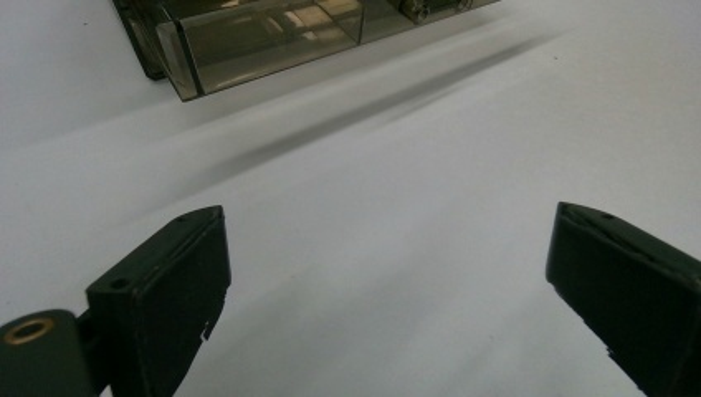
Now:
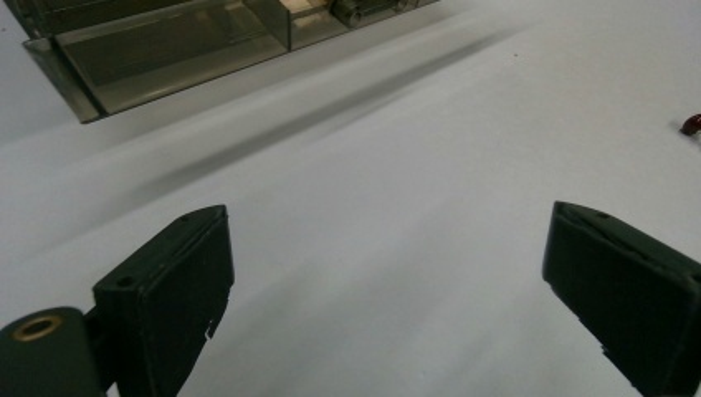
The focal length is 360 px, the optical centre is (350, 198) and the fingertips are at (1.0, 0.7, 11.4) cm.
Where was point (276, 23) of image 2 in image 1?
[350, 17]
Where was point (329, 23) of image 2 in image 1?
[396, 20]
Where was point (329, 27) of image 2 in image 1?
[396, 23]
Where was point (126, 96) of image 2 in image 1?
[221, 78]
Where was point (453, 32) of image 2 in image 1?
[495, 36]
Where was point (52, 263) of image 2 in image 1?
[145, 229]
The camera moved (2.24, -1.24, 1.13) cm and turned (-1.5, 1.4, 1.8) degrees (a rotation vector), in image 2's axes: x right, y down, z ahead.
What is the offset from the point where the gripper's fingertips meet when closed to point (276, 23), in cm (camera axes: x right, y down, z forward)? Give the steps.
In image 1: (350, 17)
Lens distortion: small
With the camera's turn undone = (350, 17) rotated by (1.5, -1.4, -1.8) degrees = (335, 5)
Disparity in x = 335 - 276 = 59 px
Pixels from centre = 335 - 350 = -15 px
Depth = (focal length * move right - pixels from centre * move ahead) / disparity = (360 * 2.24 - (-15) * 1.13) / 59 = (806.4 - (-16.95)) / 59 = 823.35 / 59 = 14.0 cm
Right of the camera = (x - centre x) * depth / focal length = (276 - 350) * 14.0 / 360 = -2.9 cm
Down from the camera = (y - centre y) * depth / focal length = (23 - 198) * 14.0 / 360 = -6.8 cm
Offset = (right, down, depth) - fingertips = (-2.9, -6.8, 14.0) - (1.0, 0.7, 11.4) = (-3.9, -7.5, 2.6) cm
Between the fingers? no
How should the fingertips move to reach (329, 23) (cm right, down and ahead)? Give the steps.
In image 1: (396, 20)
Lens distortion: small
With the camera's turn undone = (396, 20) rotated by (1.5, -1.4, -1.8) degrees = (382, 7)
Disparity in x = 382 - 329 = 53 px
Pixels from centre = 382 - 350 = 32 px
Depth = (focal length * move right - pixels from centre * move ahead) / disparity = (360 * 2.24 - 32 * 1.13) / 53 = (806.4 - 36.16) / 53 = 770.24 / 53 = 14.5 cm
Right of the camera = (x - centre x) * depth / focal length = (329 - 350) * 14.5 / 360 = -0.8 cm
Down from the camera = (y - centre y) * depth / focal length = (23 - 198) * 14.5 / 360 = -7.0 cm
Offset = (right, down, depth) - fingertips = (-0.8, -7.0, 14.5) - (1.0, 0.7, 11.4) = (-1.8, -7.7, 3.1) cm
Between the fingers? no
